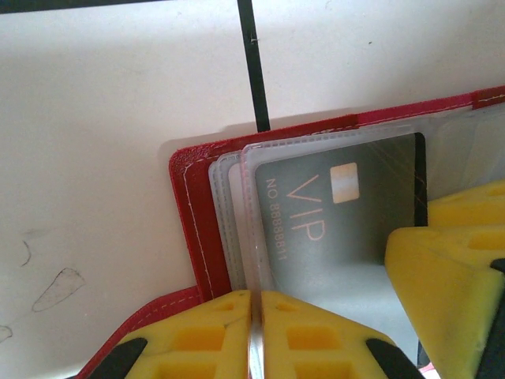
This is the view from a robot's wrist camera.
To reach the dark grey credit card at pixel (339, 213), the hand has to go right.
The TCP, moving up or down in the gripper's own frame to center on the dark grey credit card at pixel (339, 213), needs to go 0.025 m up.
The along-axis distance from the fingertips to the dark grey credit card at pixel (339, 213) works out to 0.012 m.
